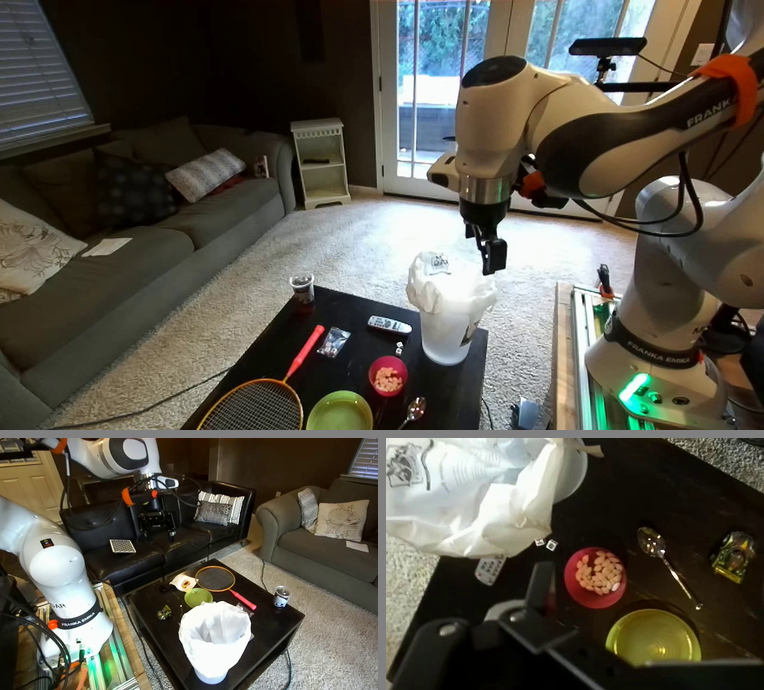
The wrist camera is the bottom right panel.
Query: Could you estimate how far the pink bowl located at (x=596, y=577) is from the camera? In inches, please. Tell me briefly.
Result: The pink bowl located at (x=596, y=577) sits about 31.3 inches away.
Query: the toy car located at (x=734, y=557) how wide
In inches, please. Tell me briefly.
Result: I'd estimate 2.3 inches.
Query: From the camera, how far is the spoon located at (x=669, y=566)? In inches, please. Tell me briefly.
Result: Approximately 29.7 inches.
Query: Let me know the length of the toy car located at (x=734, y=557). In inches, please. Tell me briefly.
Result: Looks like 3.4 inches.
Query: So how far is the green plate located at (x=653, y=635) from the toy car located at (x=734, y=557)? In inches, please. Tell me briefly.
Result: Around 8.8 inches.
Query: What distance is the toy car located at (x=734, y=557) from the camera at? In inches, please. Tell me briefly.
Result: 27.8 inches or so.
